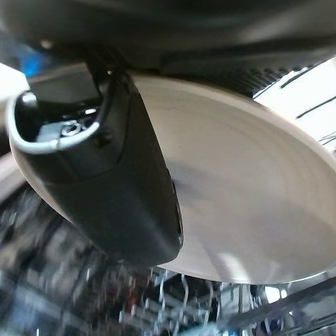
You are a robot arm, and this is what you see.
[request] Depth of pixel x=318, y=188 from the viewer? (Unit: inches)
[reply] Approximately 4.3 in.
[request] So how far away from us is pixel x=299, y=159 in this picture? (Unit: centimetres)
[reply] About 9.9 cm.
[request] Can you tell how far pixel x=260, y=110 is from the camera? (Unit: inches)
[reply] Maybe 2.8 in.
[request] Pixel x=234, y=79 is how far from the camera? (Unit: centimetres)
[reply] It's about 6.1 cm away.
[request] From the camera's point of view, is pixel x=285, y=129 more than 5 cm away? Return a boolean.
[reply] true
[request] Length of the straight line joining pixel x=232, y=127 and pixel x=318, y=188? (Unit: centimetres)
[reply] About 6.0 cm.
